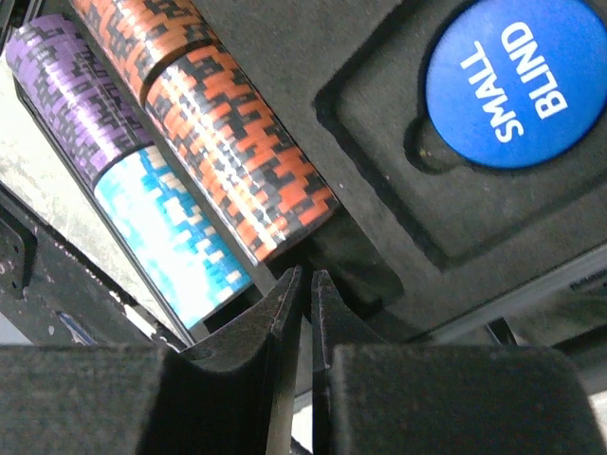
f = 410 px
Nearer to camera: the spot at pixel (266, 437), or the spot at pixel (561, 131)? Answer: The spot at pixel (266, 437).
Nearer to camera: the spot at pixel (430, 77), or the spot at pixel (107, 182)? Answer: The spot at pixel (430, 77).
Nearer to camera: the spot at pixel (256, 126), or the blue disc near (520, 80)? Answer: The blue disc near (520, 80).
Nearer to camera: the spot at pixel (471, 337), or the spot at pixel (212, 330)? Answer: The spot at pixel (471, 337).
